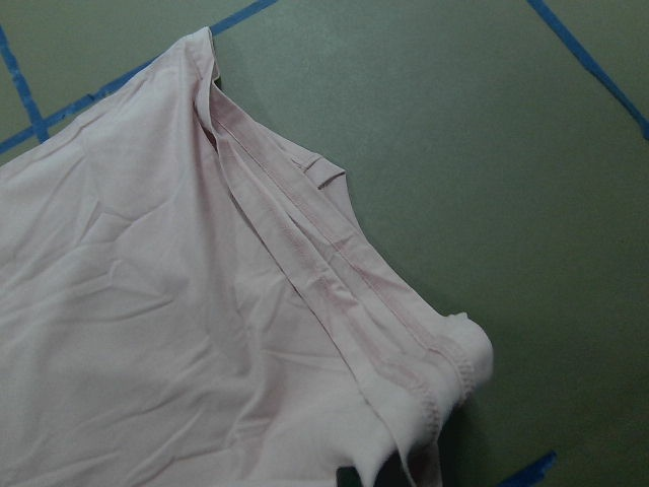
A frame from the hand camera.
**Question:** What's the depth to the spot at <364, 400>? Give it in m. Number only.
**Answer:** 0.273

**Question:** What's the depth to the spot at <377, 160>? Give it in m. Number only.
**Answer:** 0.344

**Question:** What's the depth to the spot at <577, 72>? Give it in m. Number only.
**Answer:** 0.347

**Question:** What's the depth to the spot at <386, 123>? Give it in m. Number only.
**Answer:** 0.351

